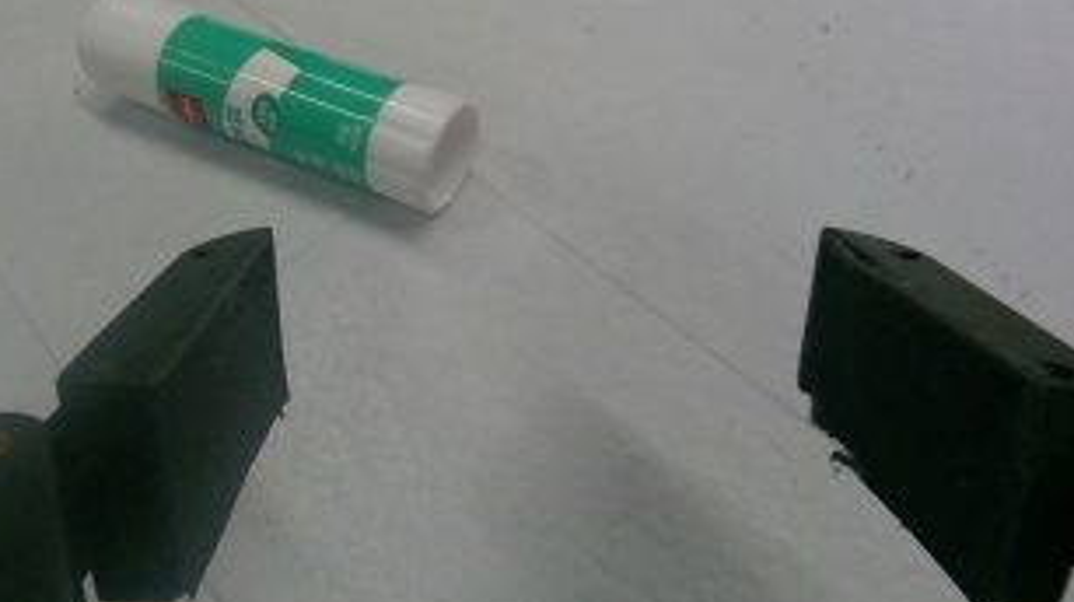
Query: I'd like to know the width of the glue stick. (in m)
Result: 0.023
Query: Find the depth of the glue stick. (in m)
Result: 0.156
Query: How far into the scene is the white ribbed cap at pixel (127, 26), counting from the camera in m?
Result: 0.175
